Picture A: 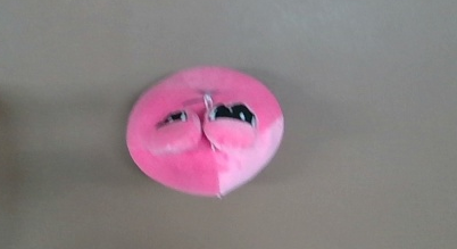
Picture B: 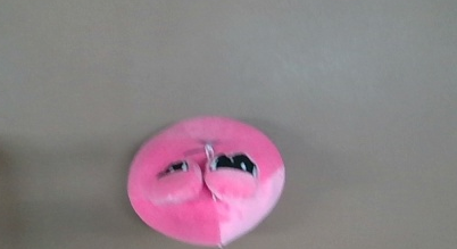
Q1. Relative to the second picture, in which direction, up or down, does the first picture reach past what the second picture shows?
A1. Down.

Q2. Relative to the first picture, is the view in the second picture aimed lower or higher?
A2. Higher.

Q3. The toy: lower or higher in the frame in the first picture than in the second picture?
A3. Higher.

